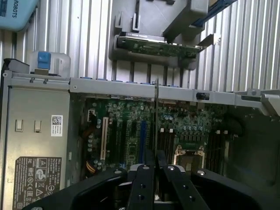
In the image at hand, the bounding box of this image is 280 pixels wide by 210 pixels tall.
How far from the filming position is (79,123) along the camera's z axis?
30.5 cm

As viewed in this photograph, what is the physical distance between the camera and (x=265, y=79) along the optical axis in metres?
0.457

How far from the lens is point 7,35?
336mm

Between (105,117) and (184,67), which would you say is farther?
(184,67)

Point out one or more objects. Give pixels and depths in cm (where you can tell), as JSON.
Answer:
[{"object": "ram", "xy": [157, 118]}, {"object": "green card", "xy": [162, 46], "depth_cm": 32.3}, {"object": "motherboard", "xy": [131, 130], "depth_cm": 37.5}, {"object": "processor socket", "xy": [188, 153], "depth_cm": 40.1}, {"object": "silver power supply", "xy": [35, 144], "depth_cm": 20.4}]

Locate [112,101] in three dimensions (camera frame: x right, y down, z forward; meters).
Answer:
(-0.057, -0.012, 0.365)

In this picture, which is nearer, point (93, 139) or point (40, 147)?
point (40, 147)

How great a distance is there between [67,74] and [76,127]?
8.8 cm

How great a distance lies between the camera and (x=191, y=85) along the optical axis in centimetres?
41.9

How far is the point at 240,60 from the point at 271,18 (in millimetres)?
150

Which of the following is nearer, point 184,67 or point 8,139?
point 8,139

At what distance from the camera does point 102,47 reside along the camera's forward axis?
0.374 m

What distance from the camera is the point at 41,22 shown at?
0.348 metres

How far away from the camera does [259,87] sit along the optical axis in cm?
45.4

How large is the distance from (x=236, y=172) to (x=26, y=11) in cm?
53.6

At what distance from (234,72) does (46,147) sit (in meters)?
0.448

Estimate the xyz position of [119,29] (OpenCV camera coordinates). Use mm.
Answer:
(-42, -162, 359)

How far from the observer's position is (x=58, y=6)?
1.162 feet
